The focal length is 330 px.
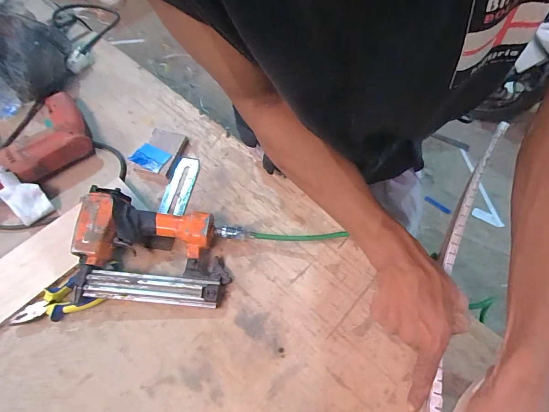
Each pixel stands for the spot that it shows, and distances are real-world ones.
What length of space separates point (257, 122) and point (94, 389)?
0.412 meters

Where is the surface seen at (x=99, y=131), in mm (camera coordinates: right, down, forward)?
(-327, -140, 633)

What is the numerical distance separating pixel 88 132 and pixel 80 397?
1.410 feet

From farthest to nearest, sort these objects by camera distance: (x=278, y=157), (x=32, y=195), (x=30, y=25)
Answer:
1. (x=30, y=25)
2. (x=32, y=195)
3. (x=278, y=157)

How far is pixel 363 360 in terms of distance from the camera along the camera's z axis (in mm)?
446

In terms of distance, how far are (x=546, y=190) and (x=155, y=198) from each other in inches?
21.29

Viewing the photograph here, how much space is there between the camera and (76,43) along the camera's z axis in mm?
726

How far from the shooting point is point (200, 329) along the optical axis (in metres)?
0.477

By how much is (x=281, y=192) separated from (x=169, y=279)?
0.229 m

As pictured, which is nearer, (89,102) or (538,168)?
(538,168)

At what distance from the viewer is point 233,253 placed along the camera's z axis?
530mm

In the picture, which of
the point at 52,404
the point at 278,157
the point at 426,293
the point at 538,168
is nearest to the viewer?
the point at 538,168

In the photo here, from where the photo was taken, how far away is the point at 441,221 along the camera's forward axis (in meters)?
1.476

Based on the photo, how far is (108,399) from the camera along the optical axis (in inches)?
17.42

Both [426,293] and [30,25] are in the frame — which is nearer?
[426,293]

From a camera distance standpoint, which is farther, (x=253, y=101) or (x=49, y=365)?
(x=49, y=365)

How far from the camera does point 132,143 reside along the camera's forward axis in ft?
2.043

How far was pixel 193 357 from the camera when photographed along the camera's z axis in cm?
46.1

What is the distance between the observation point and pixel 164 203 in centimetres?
56.8

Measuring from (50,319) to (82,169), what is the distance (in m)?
0.258

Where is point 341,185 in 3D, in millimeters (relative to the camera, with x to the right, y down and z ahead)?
(76, -23, 371)

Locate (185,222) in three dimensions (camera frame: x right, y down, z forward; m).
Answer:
(-0.132, 0.024, 0.497)
